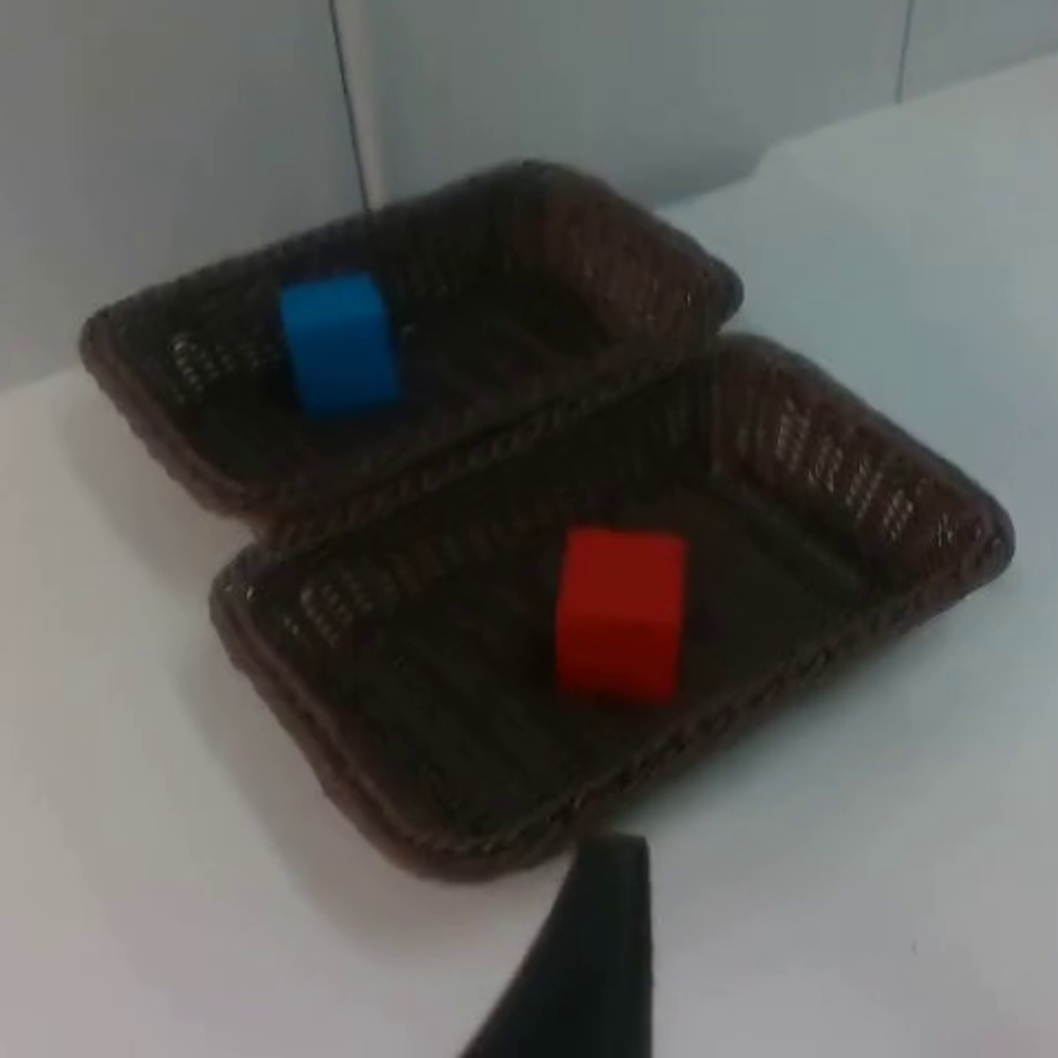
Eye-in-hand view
Q1. How wide should I open the fingers to get around the blue cube at (336, 318) in cm?
A1. 5.0

Q2. Ignore everything else; how wide is the red cube at (624, 578) in cm?
A2. 4.9

Q3. What's the distance to the red cube at (624, 578) from the camera position in cm?
A3. 53.6

Q4. From the camera, how far is the blue cube at (336, 318) in cm?
A4. 66.0

